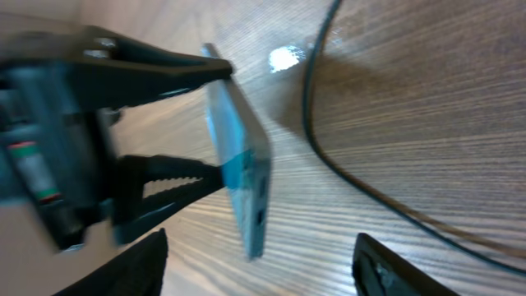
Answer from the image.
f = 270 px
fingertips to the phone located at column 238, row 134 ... 4 centimeters
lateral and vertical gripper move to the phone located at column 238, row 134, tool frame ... 1 centimeter to the left and 3 centimeters up
